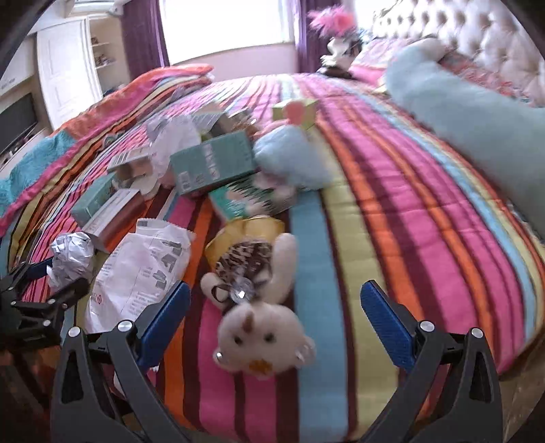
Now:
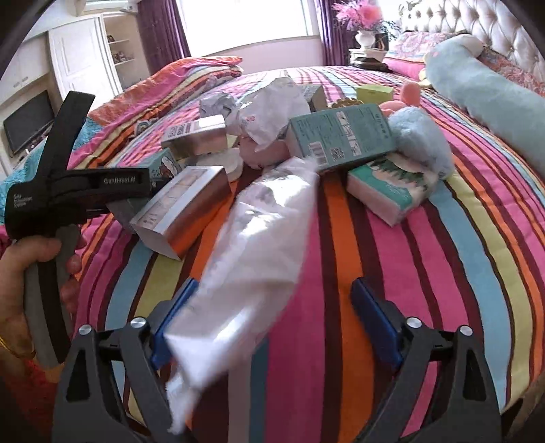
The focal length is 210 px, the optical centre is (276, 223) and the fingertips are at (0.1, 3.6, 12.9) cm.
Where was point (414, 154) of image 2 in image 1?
[269, 172]
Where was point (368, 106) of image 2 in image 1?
[236, 134]
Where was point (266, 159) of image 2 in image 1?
[170, 182]
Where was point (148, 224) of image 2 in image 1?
[91, 230]
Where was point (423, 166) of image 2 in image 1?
[280, 182]
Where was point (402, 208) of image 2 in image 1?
[229, 221]
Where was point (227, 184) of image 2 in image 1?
[142, 203]
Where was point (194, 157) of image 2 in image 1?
[132, 179]
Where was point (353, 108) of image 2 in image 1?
[222, 138]
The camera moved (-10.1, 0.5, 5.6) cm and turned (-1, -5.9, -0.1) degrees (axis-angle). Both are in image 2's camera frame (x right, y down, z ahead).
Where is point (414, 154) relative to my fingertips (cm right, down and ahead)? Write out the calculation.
Match in image 1: (269, 172)
Lens distortion: too large to triangulate
Depth by eye ≈ 14.0 cm
Right of the camera ≈ 11.5 cm
Down from the camera ≈ -5.7 cm
Offset = (right, down, depth) - fingertips = (11.5, -5.7, 14.0) - (0.1, 3.6, 12.9) = (11.4, -9.3, 1.1) cm
Between the fingers? no
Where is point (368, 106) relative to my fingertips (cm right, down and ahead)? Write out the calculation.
Match in image 1: (236, 134)
Lens distortion: too large to triangulate
Depth by eye ≈ 14.8 cm
Right of the camera ≈ 8.0 cm
Down from the camera ≈ -10.2 cm
Offset = (right, down, depth) - fingertips = (8.0, -10.2, 14.8) - (0.1, 3.6, 12.9) = (7.9, -13.8, 1.9) cm
Between the fingers? no
